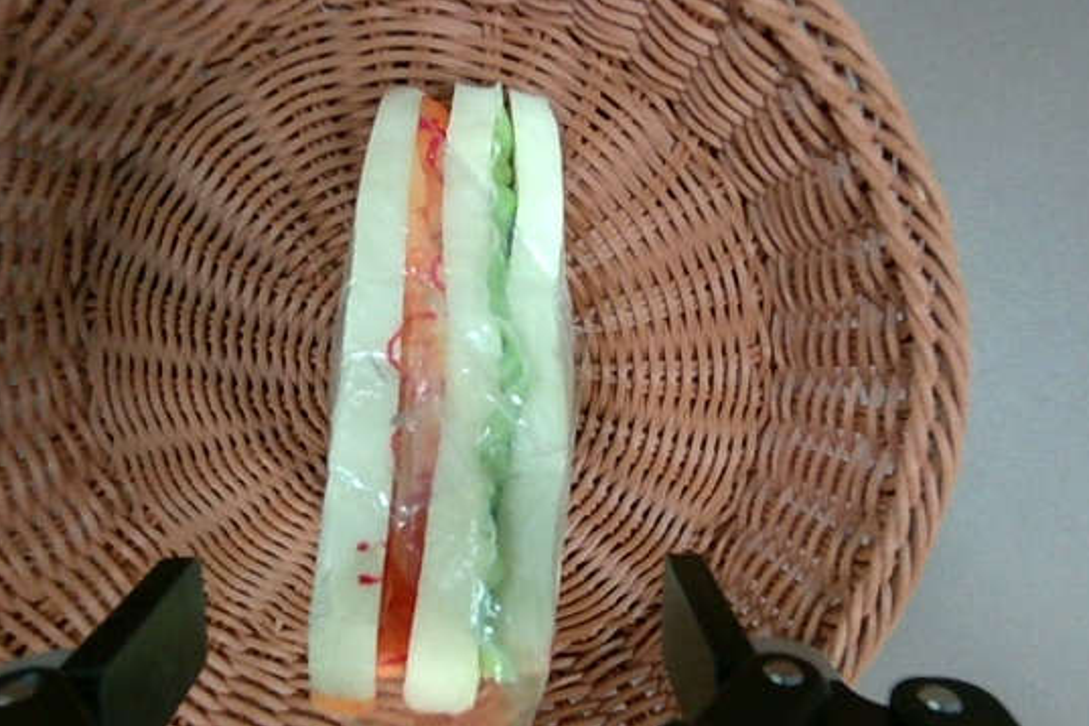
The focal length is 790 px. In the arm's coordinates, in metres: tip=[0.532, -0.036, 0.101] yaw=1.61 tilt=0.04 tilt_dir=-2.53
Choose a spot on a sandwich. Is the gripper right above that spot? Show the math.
Sandwich: at (445, 428)
Going straight down, the gripper lands at: (482, 566)
Error right in the picture ≈ -0.007 m
Error up in the picture ≈ 0.030 m
Picture right, in the arm's axes = (cos(yaw), sin(yaw)) = (cos(1.61), sin(1.61)) = (-0.039, 0.999)
Picture up, in the arm's axes = (-sin(yaw), cos(yaw)) = (-0.999, -0.039)
Move = error right × picture right + error up × picture up = -0.007 × (-0.039, 0.999) + 0.030 × (-0.999, -0.039) = (-0.030, -0.008) m
New position = tip + move = (0.532, -0.036) + (-0.030, -0.008) = (0.502, -0.044) m
Length of the move = √((-0.030)² + (-0.008)²) = 0.031 m
Lined up (within 0.02 m)? 0.031 ≥ 0.02, so no
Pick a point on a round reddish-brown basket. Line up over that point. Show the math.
Round reddish-brown basket: at (130, 224)
Going straight down, the gripper lands at: (482, 566)
Error right in the picture ≈ -0.114 m
Error up in the picture ≈ 0.071 m
Picture right, in the arm's axes = (cos(yaw), sin(yaw)) = (cos(1.61), sin(1.61)) = (-0.039, 0.999)
Picture up, in the arm's axes = (-sin(yaw), cos(yaw)) = (-0.999, -0.039)
Move = error right × picture right + error up × picture up = -0.114 × (-0.039, 0.999) + 0.071 × (-0.999, -0.039) = (-0.066, -0.117) m
New position = tip + move = (0.532, -0.036) + (-0.066, -0.117) = (0.466, -0.153) m
Length of the move = √((-0.066)² + (-0.117)²) = 0.134 m
Already lined up (within 0.02 m)? 0.134 ≥ 0.02, so no
